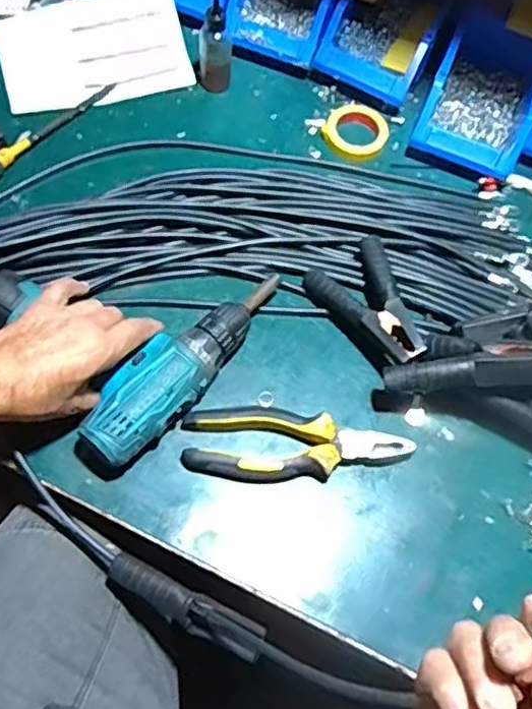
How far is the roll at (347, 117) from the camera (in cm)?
74.0
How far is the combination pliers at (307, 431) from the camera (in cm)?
57.5
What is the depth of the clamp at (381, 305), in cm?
62.7
